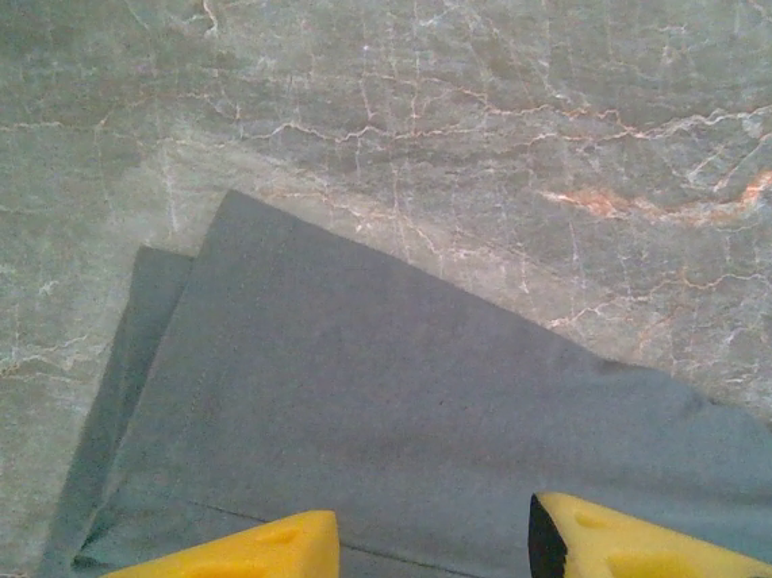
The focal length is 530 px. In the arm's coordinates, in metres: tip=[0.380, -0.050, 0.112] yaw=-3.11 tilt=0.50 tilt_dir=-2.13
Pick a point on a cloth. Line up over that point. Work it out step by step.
Cloth: pixel (322, 377)
Spot straight below the gripper: (353, 413)
Error right in the picture ≈ -0.012 m
Error up in the picture ≈ 0.013 m
Picture right, in the arm's axes = (cos(yaw), sin(yaw)) = (cos(-3.11), sin(-3.11)) = (-1.000, -0.032)
Picture up, in the arm's axes = (-sin(yaw), cos(yaw)) = (0.032, -1.000)
Move = error right × picture right + error up × picture up = -0.012 × (-1.000, -0.032) + 0.013 × (0.032, -1.000) = (0.012, -0.013) m
Goal = tip + move = (0.380, -0.050) + (0.012, -0.013) = (0.392, -0.063) m
Length of the move = √(0.012² + (-0.013)²) = 0.018 m
Lined up already (within 0.02 m)? 0.018 < 0.02, so yes
